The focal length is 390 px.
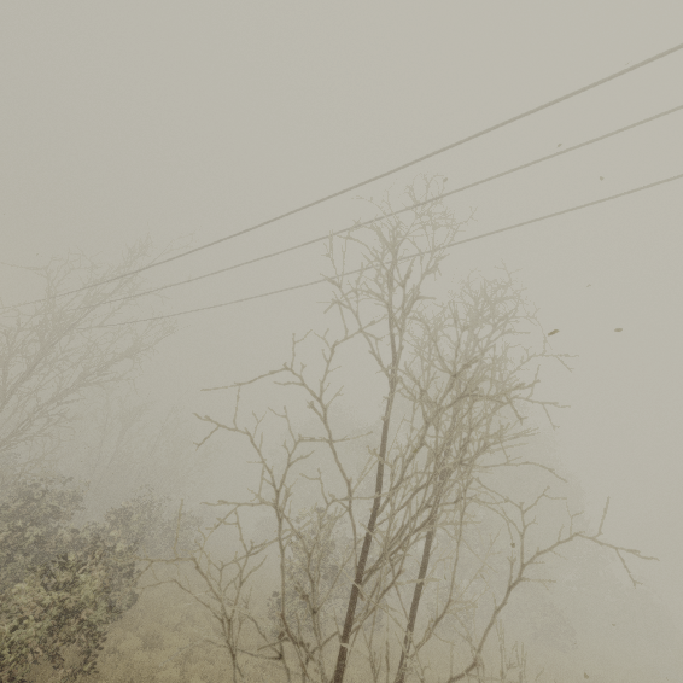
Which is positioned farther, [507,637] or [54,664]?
[507,637]

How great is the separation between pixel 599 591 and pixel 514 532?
9.86 metres

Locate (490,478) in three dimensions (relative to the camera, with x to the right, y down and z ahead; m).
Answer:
(11.15, 10.30, 28.88)

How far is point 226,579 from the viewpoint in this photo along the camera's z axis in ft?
63.5

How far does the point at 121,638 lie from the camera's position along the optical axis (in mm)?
10480

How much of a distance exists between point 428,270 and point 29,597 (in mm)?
10497

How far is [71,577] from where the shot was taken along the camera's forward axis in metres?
9.05

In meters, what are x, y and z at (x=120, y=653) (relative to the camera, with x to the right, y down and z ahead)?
(-5.81, 8.22, 10.18)

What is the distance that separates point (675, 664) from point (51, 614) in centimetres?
3261

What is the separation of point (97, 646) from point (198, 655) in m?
3.22

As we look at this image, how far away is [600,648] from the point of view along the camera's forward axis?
79.4ft

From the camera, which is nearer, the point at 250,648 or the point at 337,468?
the point at 250,648

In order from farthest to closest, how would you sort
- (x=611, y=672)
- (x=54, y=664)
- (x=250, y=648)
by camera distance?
(x=611, y=672), (x=250, y=648), (x=54, y=664)

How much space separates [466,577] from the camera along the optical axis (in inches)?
953

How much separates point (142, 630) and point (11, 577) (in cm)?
426

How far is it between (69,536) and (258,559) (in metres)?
17.4

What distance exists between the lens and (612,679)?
1682 centimetres

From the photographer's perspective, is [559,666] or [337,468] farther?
[337,468]

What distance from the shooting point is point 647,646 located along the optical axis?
2798 centimetres

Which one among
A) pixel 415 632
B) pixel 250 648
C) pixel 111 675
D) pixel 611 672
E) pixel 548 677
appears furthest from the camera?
pixel 611 672

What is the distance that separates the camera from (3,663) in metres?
6.97
